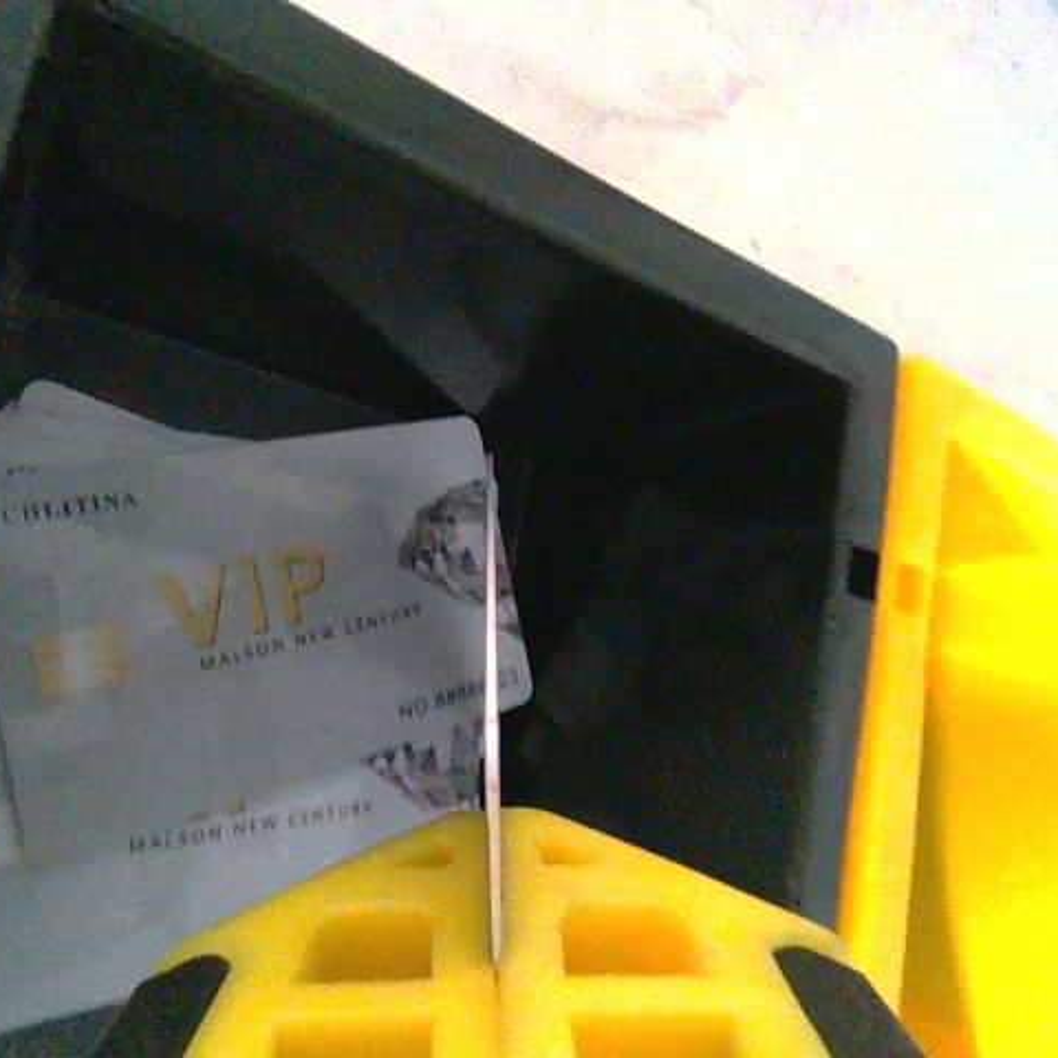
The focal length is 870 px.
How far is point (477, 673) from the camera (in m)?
0.155
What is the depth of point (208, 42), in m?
0.073
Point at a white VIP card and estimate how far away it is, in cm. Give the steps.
Pixel: (214, 627)
Edges: (212, 450), (276, 790)
Size in pixels = √((276 - 212)² + (790 - 450)²) = 346 px
Actual size ≈ 5.4 cm
Distance from the camera = focal length × actual size / size in pixels = 870 × 5.4 / 346 = 13.6 cm
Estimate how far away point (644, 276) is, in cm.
9.9
